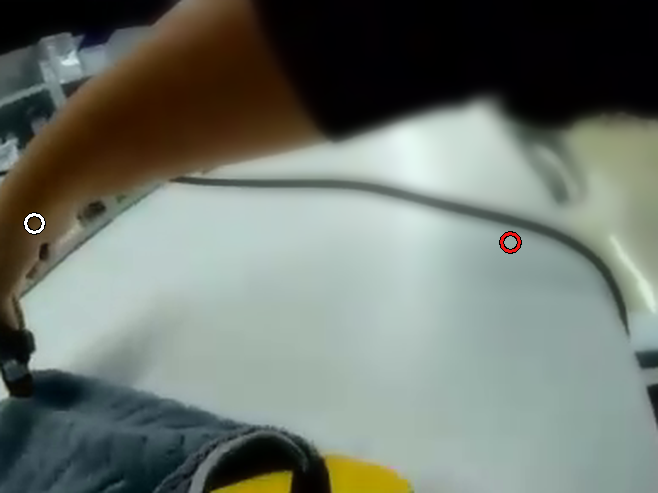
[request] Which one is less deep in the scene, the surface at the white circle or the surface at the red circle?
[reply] The surface at the white circle.
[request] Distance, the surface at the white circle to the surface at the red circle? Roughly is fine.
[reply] 28 centimeters.
